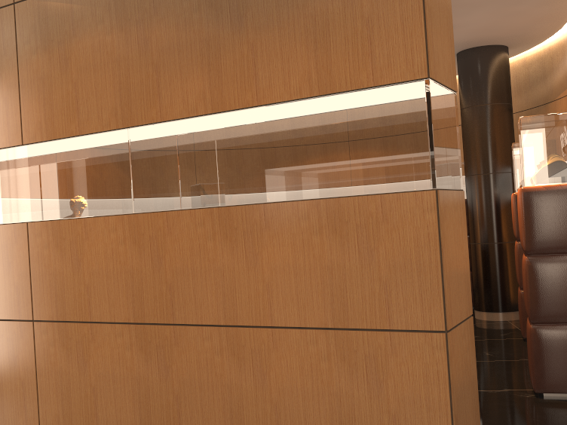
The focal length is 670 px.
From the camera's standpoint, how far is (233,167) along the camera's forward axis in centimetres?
284

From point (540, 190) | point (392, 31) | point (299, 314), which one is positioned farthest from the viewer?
point (540, 190)

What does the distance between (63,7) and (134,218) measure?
114 cm

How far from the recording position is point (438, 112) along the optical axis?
8.27 ft

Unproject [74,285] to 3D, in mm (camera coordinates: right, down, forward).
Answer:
(-1041, 366, 3291)

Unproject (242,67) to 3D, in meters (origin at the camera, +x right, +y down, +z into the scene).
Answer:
(-0.17, -0.61, 2.81)

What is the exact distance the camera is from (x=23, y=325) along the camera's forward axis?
137 inches

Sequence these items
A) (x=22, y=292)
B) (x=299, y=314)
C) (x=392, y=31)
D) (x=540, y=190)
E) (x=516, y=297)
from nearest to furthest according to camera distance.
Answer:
(x=392, y=31), (x=299, y=314), (x=22, y=292), (x=540, y=190), (x=516, y=297)

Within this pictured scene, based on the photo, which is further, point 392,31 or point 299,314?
point 299,314

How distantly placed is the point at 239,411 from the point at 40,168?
1605 mm

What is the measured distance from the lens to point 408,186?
8.16ft

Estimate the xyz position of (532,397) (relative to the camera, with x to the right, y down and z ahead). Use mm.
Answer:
(1770, 1316, 4821)

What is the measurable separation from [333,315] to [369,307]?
156mm

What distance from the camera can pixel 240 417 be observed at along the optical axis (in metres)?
2.84

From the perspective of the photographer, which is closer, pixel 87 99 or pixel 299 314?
pixel 299 314

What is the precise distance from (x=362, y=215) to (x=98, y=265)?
1.38 m

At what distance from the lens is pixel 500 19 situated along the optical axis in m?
7.03

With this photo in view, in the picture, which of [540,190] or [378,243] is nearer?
[378,243]

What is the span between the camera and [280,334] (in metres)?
2.75

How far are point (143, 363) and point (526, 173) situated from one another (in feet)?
10.2

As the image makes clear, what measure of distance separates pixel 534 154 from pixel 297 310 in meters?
2.84

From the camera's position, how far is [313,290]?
2.67m

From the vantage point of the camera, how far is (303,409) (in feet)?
8.87
